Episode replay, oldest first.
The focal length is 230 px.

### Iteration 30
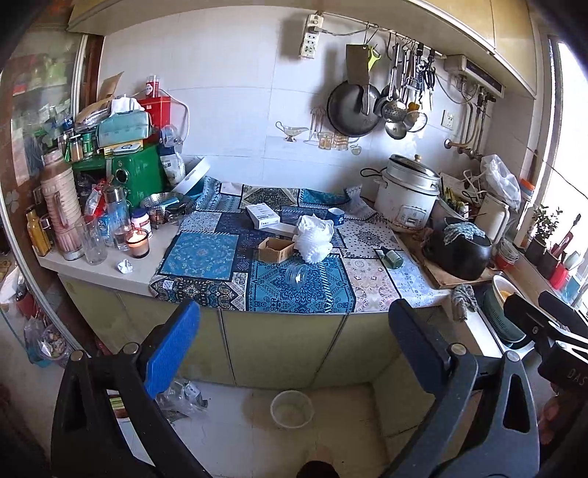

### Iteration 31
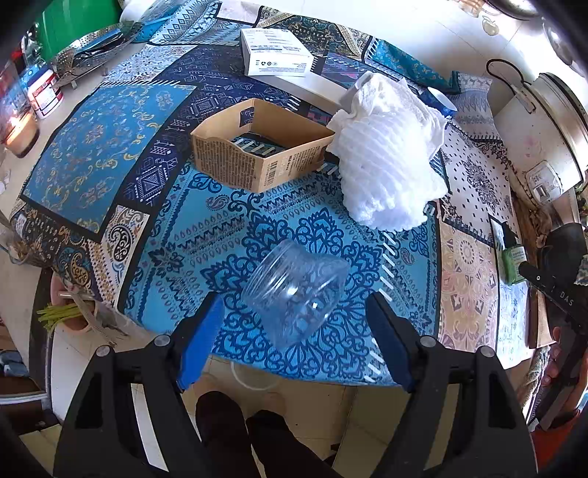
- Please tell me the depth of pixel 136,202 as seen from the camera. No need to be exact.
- 0.15 meters
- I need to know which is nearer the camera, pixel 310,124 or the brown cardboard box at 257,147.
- pixel 310,124
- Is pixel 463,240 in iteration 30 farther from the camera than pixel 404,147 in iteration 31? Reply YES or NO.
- YES
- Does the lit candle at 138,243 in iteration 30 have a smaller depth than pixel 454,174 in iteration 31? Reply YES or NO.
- NO
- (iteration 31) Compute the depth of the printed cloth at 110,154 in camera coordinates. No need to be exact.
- 0.15 meters
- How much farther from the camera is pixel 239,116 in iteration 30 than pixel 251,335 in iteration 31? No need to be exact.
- 0.62 meters
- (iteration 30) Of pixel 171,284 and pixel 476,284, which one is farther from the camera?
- pixel 476,284
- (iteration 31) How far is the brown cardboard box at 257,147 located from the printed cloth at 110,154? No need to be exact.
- 0.15 meters
